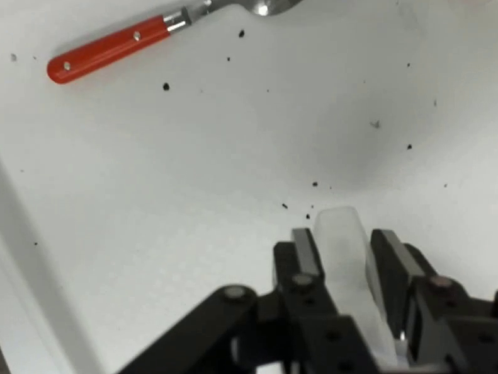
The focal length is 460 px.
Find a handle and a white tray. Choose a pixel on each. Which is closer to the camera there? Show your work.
Handle: at (123, 43), depth ≈ 29.5 cm
White tray: at (126, 178), depth ≈ 33.3 cm
Depths: 29.5 < 33.3
Answer: handle
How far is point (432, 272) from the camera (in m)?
0.137
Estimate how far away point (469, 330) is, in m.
0.100
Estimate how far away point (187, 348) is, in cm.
9.9
